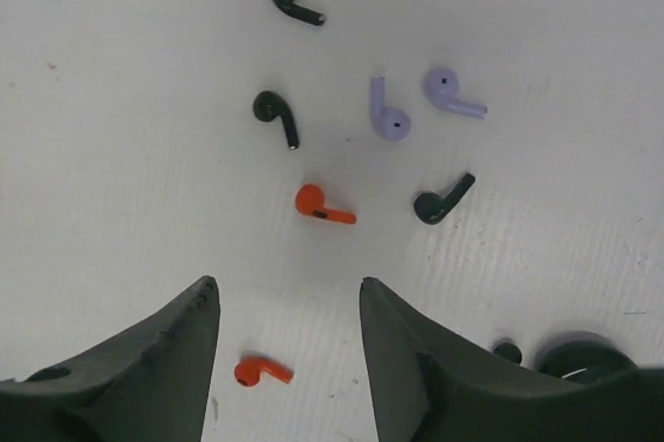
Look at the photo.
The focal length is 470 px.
Hey, is the lilac earbud located at (x=440, y=82) within 0.33 meters of your fingertips right now? -> Yes.
In a straight line, how far is the red earbud located at (x=248, y=371) from the fingertips in meters? -> 0.131
